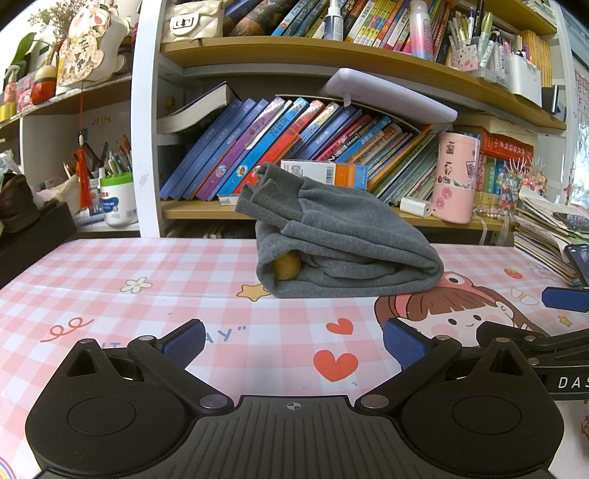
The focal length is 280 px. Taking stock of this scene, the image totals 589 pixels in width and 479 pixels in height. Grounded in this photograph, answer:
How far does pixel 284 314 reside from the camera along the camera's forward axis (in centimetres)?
24.5

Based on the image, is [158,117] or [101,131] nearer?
[158,117]

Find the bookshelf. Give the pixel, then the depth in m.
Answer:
[208,211], 0.428 m

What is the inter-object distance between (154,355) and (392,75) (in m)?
0.560

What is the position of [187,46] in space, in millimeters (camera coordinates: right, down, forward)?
(-169, -319, 311)

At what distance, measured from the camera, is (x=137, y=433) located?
4.2cm

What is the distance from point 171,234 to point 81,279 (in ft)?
0.667

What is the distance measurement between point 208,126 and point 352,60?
28.6 centimetres

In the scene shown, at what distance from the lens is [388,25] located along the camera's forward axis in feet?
1.184

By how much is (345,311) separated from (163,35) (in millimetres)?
483

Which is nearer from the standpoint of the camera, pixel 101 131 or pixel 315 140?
pixel 315 140

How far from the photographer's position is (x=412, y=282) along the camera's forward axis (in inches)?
11.05

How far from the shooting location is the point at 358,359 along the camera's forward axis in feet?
0.634

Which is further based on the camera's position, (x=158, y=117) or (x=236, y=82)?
(x=236, y=82)

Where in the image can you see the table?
[110, 265]

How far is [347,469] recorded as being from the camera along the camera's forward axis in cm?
3.8

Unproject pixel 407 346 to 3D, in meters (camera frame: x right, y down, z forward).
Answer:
(0.047, 0.040, 0.104)

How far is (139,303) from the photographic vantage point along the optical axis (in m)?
0.241

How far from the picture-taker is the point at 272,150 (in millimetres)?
453

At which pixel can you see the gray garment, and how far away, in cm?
(342,240), 24.7 cm
